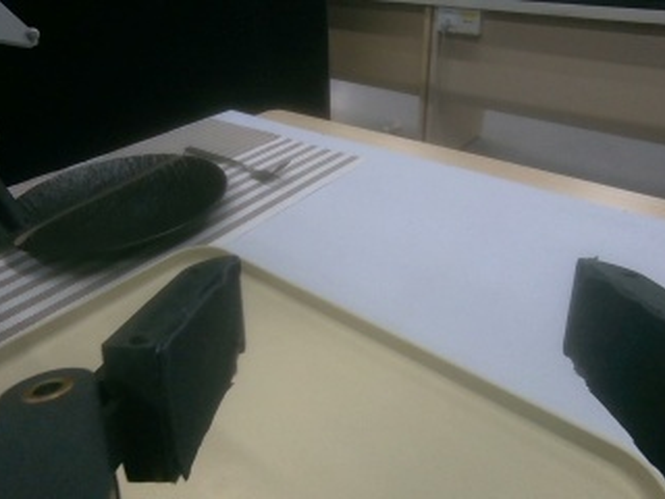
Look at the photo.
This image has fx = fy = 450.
The plate at (119,202) lies at roughly 486 mm from the camera.
Checking the tray at (339,406) against the spot at (572,59), the farther from the camera turns out to be the spot at (572,59).
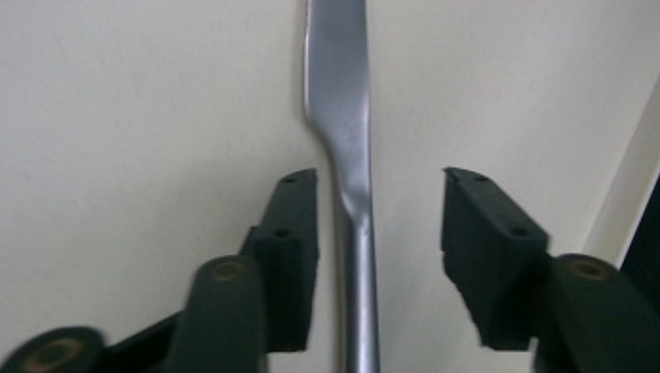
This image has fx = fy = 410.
The spot at (400,366) lies at roughly 144 mm from the camera.
Checking the knife at (349,181) against the spot at (489,191), the farther from the camera turns out to be the knife at (349,181).
